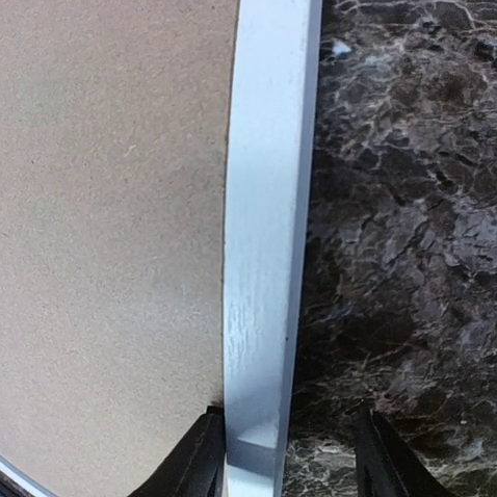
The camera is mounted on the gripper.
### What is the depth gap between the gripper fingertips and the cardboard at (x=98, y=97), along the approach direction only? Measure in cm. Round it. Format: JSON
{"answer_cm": 3}

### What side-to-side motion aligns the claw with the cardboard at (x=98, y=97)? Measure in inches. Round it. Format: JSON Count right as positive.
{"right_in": -2}

